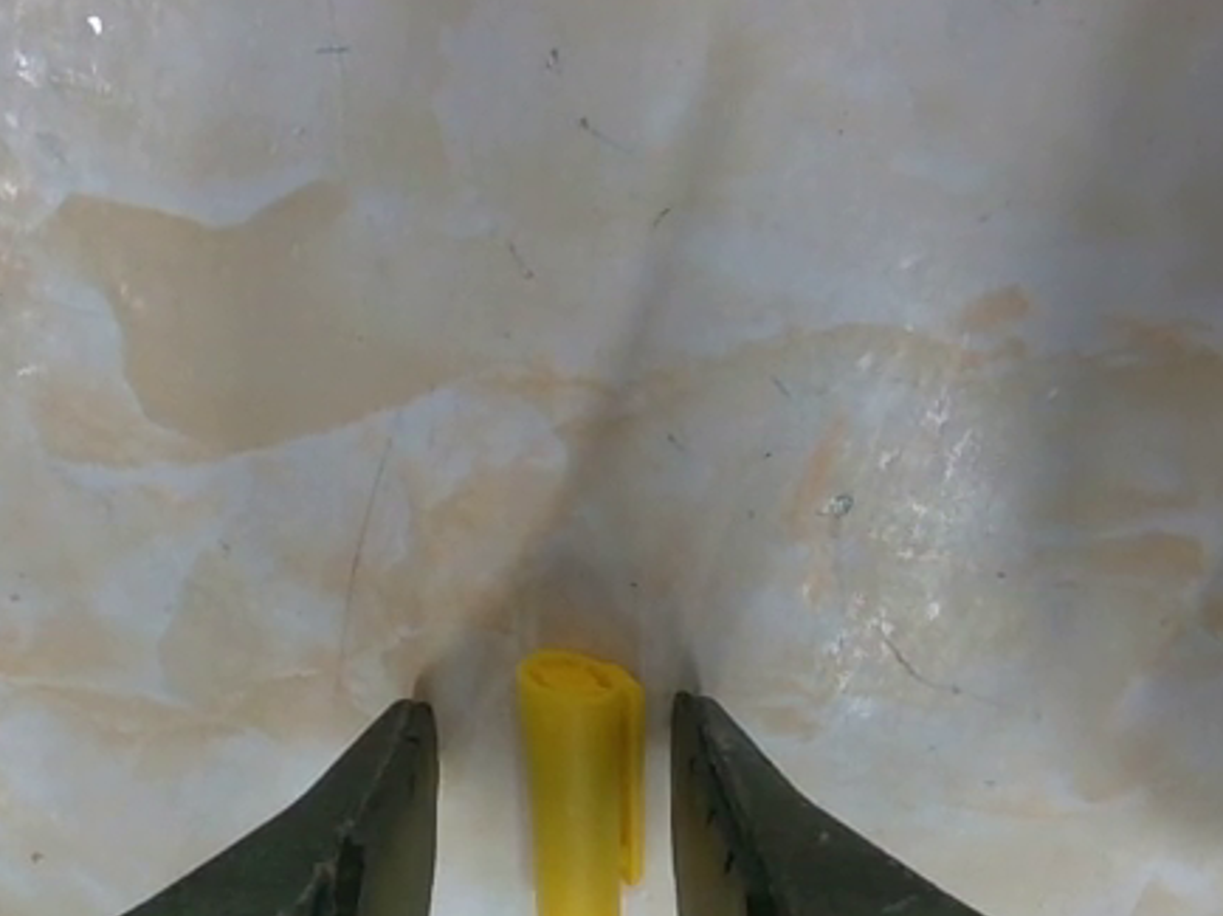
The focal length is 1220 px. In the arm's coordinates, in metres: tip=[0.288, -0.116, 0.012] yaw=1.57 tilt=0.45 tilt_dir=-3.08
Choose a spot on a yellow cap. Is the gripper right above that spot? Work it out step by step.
Yellow cap: at (579, 694)
Spot straight below the gripper: (552, 727)
Error right in the image ≈ 0.003 m
Error up in the image ≈ 0.007 m
Image right, in the arm's axes = (cos(yaw), sin(yaw)) = (cos(1.57), sin(1.57)) = (0.001, 1.000)
Image up, in the arm's axes = (-sin(yaw), cos(yaw)) = (-1.000, 0.001)
Move = error right · image right + error up · image up = 0.003 · (0.001, 1.000) + 0.007 · (-1.000, 0.001) = (-0.007, 0.003) m
New position = tip + move = (0.288, -0.116) + (-0.007, 0.003) = (0.281, -0.113) m
Length of the move = √((-0.007)² + 0.003²) = 0.008 m
Lined up (within 0.02 m)? 0.008 < 0.02, so yes
